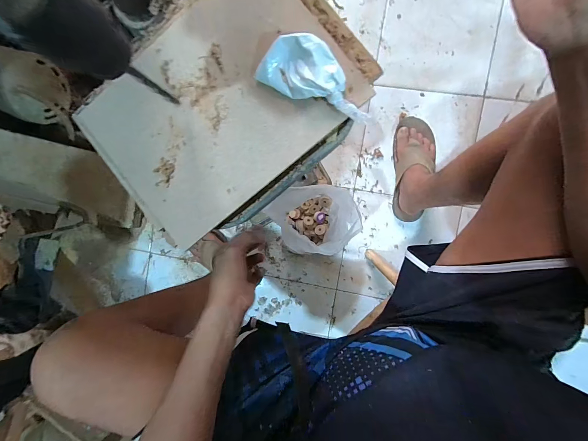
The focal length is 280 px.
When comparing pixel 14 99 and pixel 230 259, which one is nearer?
pixel 230 259

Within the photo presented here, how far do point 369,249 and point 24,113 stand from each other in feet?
2.863

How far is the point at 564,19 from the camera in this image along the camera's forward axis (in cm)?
19.9

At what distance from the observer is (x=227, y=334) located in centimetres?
34.8

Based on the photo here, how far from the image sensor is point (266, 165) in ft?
1.003

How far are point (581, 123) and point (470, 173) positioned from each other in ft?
0.729

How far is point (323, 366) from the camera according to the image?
14.77 inches

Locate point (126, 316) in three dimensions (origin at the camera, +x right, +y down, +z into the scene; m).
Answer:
(-0.267, 0.154, 0.439)

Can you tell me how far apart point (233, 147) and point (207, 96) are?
6.5 cm

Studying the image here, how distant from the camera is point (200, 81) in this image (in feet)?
1.013

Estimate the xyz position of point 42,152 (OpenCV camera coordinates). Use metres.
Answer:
(-0.513, -0.140, 0.562)

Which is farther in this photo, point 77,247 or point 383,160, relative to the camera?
point 77,247

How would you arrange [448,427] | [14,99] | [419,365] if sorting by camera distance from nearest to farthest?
1. [448,427]
2. [419,365]
3. [14,99]

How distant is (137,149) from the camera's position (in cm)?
31.6

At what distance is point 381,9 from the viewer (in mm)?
754

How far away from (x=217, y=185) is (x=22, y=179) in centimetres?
52.8

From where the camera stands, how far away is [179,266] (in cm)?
86.3

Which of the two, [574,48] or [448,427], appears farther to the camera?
[448,427]

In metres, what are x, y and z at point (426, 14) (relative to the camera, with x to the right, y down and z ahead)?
(0.357, -0.553, 0.738)

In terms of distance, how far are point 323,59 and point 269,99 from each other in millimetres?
70

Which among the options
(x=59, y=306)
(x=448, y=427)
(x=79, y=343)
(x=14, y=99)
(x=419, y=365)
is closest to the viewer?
(x=448, y=427)

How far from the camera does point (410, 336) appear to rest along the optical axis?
35.0 centimetres

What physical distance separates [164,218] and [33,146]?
1.474 ft
